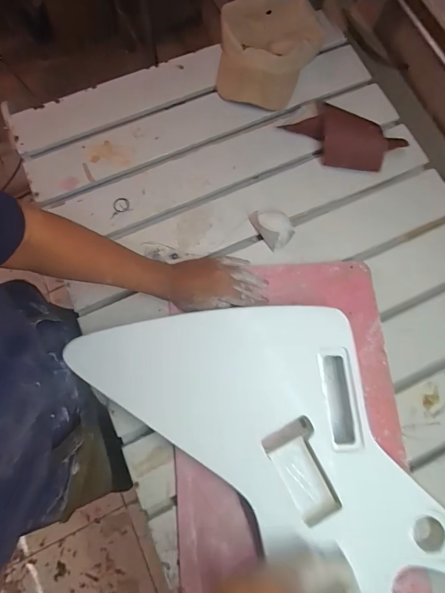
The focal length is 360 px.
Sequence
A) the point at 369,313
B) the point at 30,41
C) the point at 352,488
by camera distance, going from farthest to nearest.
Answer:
1. the point at 30,41
2. the point at 369,313
3. the point at 352,488

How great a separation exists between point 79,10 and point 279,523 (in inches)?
69.21

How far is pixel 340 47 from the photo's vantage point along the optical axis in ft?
2.252

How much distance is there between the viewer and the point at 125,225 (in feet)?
1.999

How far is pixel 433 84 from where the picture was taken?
0.720 metres

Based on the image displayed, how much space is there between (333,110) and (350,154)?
81 mm

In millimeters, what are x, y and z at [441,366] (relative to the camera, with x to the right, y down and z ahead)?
(348, 104, 599)

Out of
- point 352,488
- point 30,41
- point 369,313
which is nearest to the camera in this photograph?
point 352,488

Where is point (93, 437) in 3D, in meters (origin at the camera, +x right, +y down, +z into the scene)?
(-0.215, 0.228, 0.622)

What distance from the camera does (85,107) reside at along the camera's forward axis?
2.112 feet

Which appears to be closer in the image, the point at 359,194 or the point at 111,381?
the point at 111,381

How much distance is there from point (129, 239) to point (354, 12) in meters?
0.758

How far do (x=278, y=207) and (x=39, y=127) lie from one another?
0.476 m

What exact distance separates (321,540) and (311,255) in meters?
0.401

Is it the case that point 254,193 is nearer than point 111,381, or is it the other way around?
point 111,381

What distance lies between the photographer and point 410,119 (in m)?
0.777

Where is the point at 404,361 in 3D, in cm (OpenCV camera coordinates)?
(29.2, 9.7, 60.0)

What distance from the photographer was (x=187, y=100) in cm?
65.2

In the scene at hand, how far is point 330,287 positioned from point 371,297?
6.6cm

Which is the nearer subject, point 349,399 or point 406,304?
point 349,399

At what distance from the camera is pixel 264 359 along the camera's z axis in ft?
1.804

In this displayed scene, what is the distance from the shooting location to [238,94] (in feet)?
2.134

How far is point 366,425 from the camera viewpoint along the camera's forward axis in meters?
0.534
